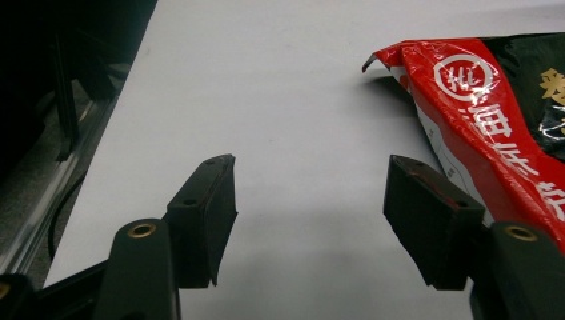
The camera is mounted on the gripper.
Operator: I'd like to know the distance between the spot at pixel (163,166) and the red packet at pixel (481,112).
Robot: 151 millimeters
Operator: I'd like to know the distance between the spot at pixel (183,162) and the spot at pixel (252,259).
Robot: 64 millimeters
Operator: I'd like to know the distance between the spot at pixel (289,164) and the spot at pixel (440,275).
Robot: 87 millimeters
Operator: I'd like to know the distance between the spot at pixel (435,110) and the spot at pixel (356,294).
Robot: 84 millimeters
Operator: Of the two, the spot at pixel (440,275) and the red packet at pixel (481,112), which is closest to the camera?
Robot: the spot at pixel (440,275)
